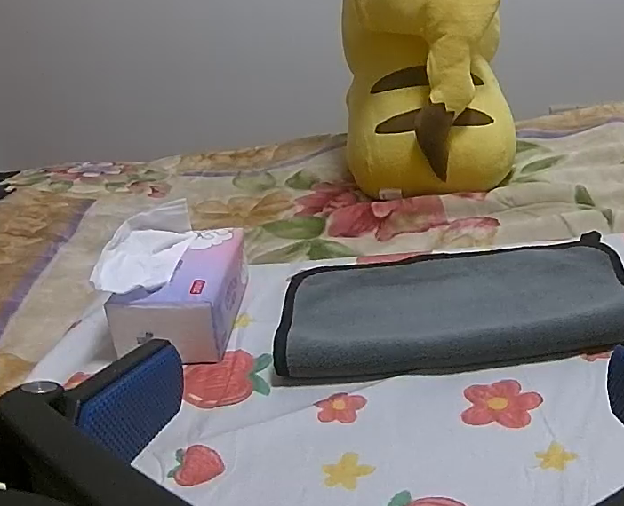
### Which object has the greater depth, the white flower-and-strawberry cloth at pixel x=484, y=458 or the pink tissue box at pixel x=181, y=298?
the pink tissue box

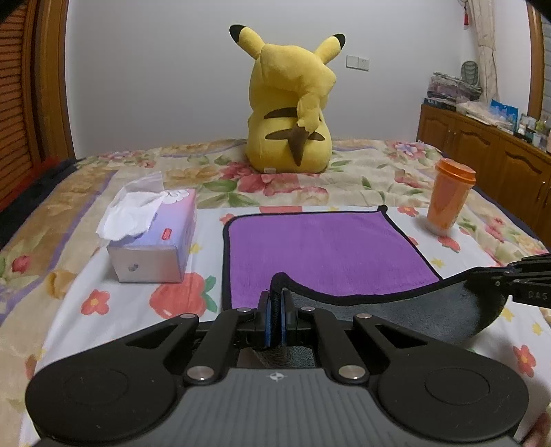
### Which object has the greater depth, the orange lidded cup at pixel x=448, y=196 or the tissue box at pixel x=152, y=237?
the orange lidded cup

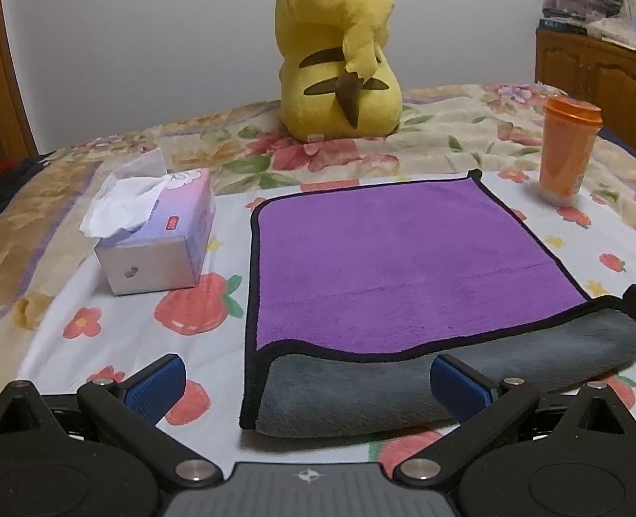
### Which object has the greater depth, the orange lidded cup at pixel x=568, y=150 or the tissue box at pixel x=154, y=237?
the orange lidded cup

